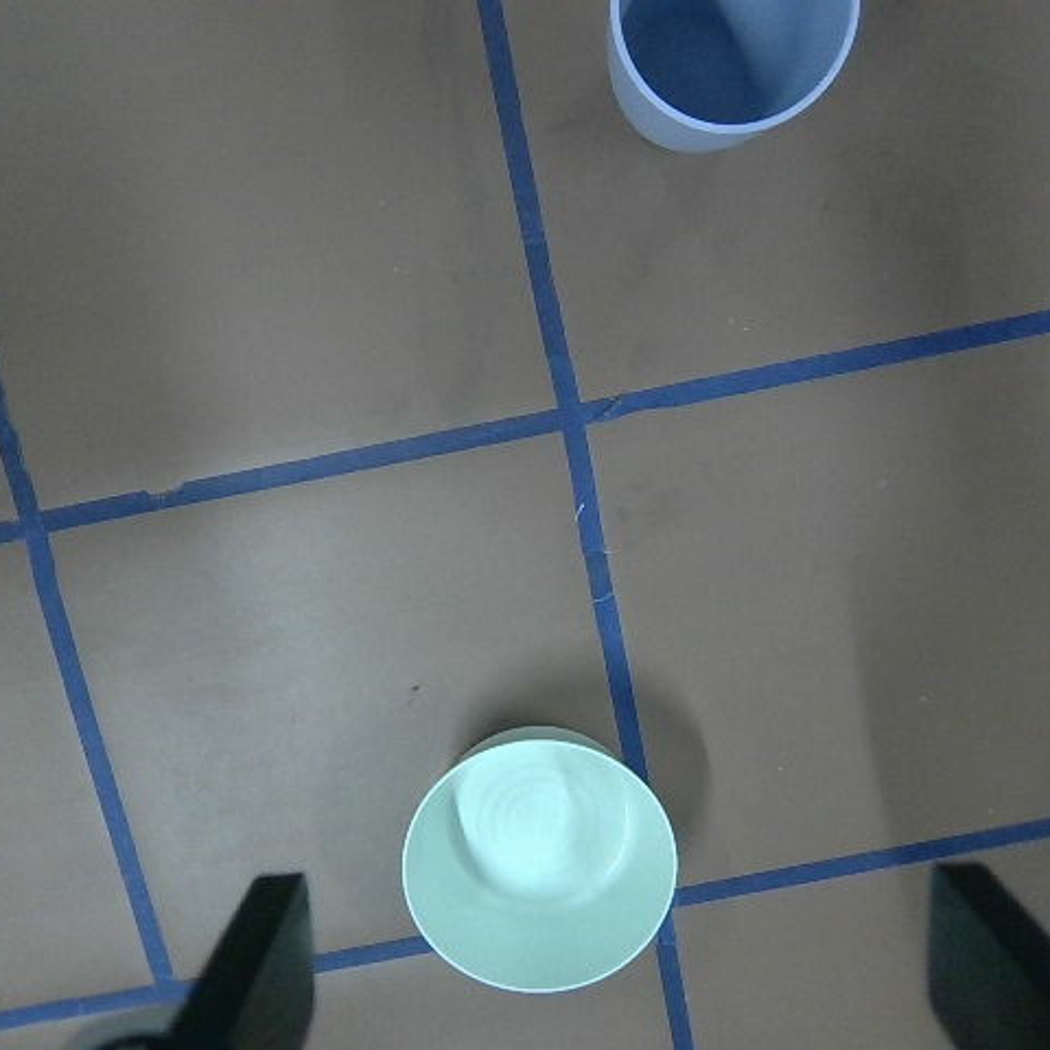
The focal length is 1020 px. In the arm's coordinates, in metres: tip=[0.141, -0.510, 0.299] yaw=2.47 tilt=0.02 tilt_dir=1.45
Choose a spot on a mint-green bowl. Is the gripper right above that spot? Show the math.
Mint-green bowl: at (539, 858)
Where the gripper would land: (560, 569)
Gap right in the picture ≈ -0.013 m
Gap up in the picture ≈ -0.139 m
Picture right, in the arm's axes = (cos(yaw), sin(yaw)) = (cos(2.47), sin(2.47)) = (-0.783, 0.622)
Picture up, in the arm's axes = (-sin(yaw), cos(yaw)) = (-0.622, -0.783)
Move = gap right * picture right + gap up * picture up = -0.013 * (-0.783, 0.622) + (-0.139) * (-0.622, -0.783) = (0.097, 0.101) m
New position = tip + move = (0.141, -0.510) + (0.097, 0.101) = (0.238, -0.409) m
Length of the move = sqrt(0.097^2 + 0.101^2) = 0.140 m
Lined up (within 0.02 m)? 0.140 >= 0.02, so no
